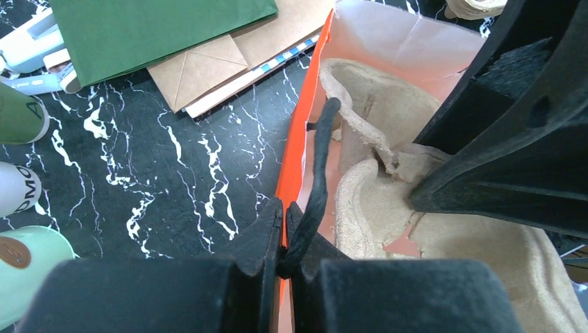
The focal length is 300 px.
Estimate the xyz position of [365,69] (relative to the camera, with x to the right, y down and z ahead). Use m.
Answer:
(0.053, -0.070, 0.209)

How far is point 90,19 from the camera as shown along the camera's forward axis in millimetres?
373

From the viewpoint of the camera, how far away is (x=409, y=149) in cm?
14.4

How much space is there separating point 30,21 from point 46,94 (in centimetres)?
9.1

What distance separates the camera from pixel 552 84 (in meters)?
0.08

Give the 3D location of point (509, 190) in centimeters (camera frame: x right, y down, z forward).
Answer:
(8.6, 0.8, 11.6)

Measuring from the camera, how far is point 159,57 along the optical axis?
37.8 cm

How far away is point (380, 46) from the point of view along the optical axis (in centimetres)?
20.5

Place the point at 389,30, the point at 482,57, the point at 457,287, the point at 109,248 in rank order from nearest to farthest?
the point at 457,287
the point at 482,57
the point at 389,30
the point at 109,248

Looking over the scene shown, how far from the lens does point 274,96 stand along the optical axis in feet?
1.43

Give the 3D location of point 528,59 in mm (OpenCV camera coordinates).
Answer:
(90, -41, 111)

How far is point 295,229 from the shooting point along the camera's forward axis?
100mm

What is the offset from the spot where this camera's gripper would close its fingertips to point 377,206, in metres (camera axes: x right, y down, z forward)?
(0.047, 0.001, 0.001)

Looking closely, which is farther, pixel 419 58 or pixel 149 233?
pixel 149 233

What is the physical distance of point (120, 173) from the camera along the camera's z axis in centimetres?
41.0

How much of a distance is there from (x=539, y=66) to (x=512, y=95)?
14 mm

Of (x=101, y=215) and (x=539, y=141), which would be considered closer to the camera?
(x=539, y=141)

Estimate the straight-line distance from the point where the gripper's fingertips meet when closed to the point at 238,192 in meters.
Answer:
0.28

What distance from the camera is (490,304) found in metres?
0.03

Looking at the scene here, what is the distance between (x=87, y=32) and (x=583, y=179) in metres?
0.48

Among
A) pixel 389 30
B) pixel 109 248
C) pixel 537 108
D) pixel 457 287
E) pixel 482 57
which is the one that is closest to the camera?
pixel 457 287

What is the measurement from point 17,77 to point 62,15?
109 millimetres

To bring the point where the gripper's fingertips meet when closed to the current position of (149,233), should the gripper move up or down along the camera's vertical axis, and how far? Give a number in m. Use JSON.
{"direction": "down", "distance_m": 0.070}

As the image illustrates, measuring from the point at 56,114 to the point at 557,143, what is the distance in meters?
0.51

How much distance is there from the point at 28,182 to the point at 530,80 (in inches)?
19.63

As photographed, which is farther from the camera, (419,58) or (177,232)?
(177,232)

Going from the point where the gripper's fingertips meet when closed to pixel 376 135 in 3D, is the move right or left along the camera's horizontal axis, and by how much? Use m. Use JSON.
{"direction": "right", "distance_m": 0.044}
